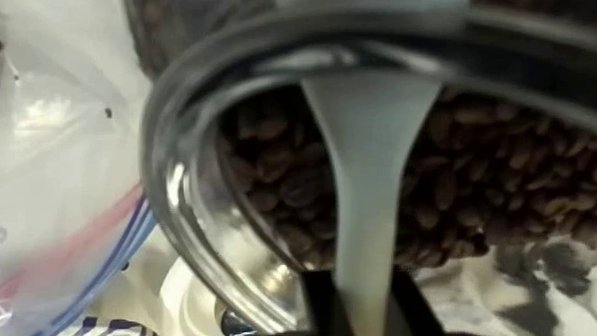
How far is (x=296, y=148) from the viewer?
0.563ft

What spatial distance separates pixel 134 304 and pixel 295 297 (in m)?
0.215

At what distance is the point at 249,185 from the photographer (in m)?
0.173

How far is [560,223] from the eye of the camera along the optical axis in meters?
0.217

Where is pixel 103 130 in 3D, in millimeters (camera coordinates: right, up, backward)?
(-69, 13, -255)

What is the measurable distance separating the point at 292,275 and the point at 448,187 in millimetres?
48

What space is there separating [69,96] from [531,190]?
0.152 metres

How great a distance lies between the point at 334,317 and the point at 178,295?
0.832 feet

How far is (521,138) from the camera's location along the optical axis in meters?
0.197

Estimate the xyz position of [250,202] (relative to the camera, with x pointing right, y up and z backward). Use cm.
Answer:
(-1.2, -0.8, -17.5)

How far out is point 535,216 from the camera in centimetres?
20.9

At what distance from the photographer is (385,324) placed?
154mm

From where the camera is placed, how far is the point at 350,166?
0.142 m

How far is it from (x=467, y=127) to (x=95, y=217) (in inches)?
4.96

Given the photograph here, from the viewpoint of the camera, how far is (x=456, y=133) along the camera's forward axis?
0.191 metres

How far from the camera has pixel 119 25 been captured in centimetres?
25.5

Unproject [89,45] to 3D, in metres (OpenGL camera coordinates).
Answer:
(-0.073, 0.043, -0.255)
